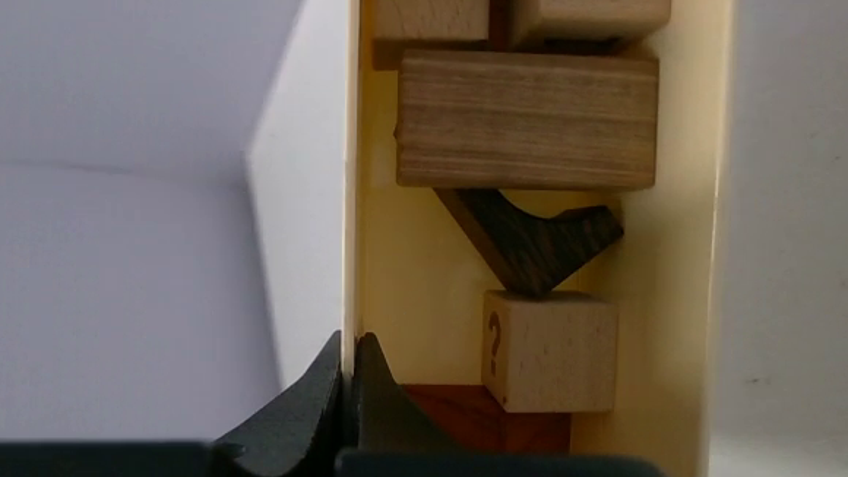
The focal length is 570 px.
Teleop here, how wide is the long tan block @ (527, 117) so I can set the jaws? Approx. 32 millimeters.
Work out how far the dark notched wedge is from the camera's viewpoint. Approx. 155 millimeters.
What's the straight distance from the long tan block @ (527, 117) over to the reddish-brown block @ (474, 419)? Approx. 86 millimeters.
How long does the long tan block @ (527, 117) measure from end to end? Approx. 64 millimeters.
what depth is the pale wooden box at Approx. 126 millimeters.
